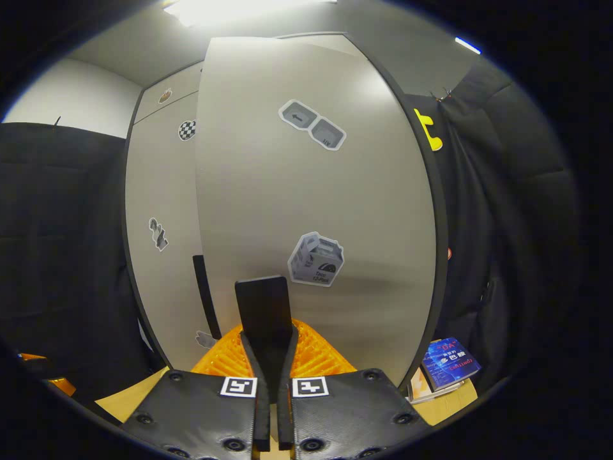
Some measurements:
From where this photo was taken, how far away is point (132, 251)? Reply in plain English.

The depth of point (132, 251) is 26.5 cm.

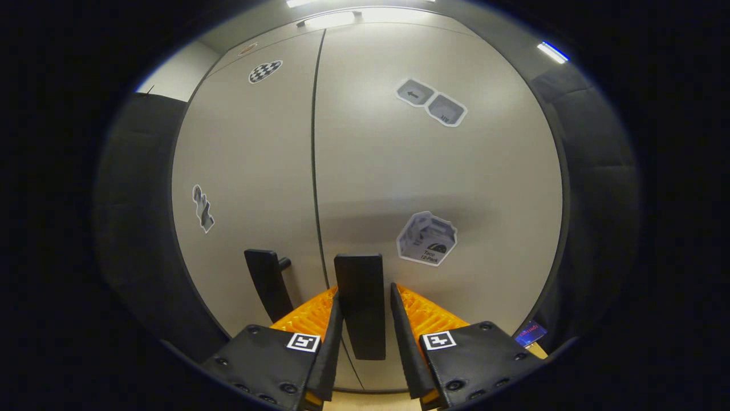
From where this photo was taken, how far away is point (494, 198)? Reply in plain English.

The depth of point (494, 198) is 13.2 cm.

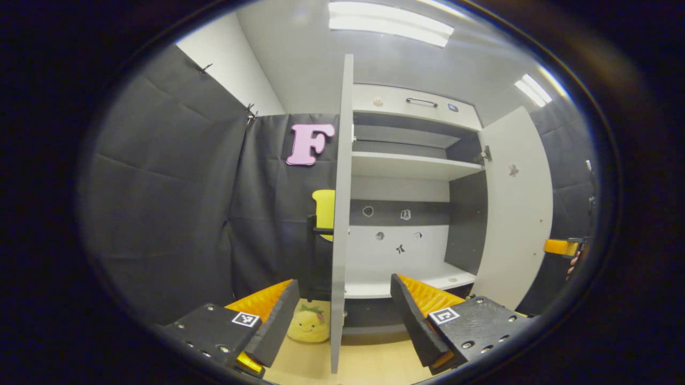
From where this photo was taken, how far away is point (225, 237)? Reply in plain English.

The depth of point (225, 237) is 34.0 cm.

